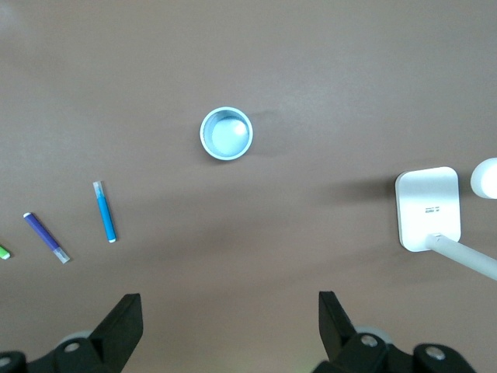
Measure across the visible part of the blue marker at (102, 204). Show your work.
Actual size ≈ 13.2 cm
Opposite edges: (96, 181), (113, 242)
Size in the image = √((113 − 96)² + (242 − 181)²) = 63 px
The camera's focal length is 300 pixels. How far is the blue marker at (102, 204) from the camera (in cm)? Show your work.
Depth = focal length × actual size / size in the image = 300 × 13.2 / 63 = 62.9 cm
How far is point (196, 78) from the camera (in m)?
0.593
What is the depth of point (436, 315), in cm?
65.3
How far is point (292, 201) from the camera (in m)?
0.624
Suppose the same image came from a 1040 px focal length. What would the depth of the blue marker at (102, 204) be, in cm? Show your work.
Depth = focal length × actual size / size in the image = 1040 × 13.2 / 63 = 217.9 cm
